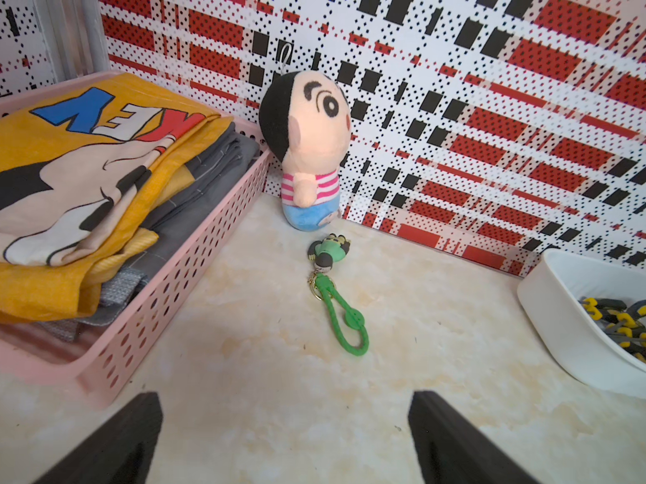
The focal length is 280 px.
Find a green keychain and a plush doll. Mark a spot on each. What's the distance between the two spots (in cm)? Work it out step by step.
Green keychain: pixel (328, 251), depth ≈ 34.2 cm
Plush doll: pixel (303, 113), depth ≈ 27.9 cm
Difference across the image ≈ 13.3 cm
Depth difference = 34.2 - 27.9 = 6.3 cm
Distance = sqrt(difference across the image^2 + depth difference^2) = sqrt(13.3^2 + 6.3^2) = 14.7 cm
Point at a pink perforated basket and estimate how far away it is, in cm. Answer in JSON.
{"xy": [92, 365], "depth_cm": 15.5}
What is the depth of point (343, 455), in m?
0.219
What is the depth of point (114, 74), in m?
0.383
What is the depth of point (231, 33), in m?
0.344
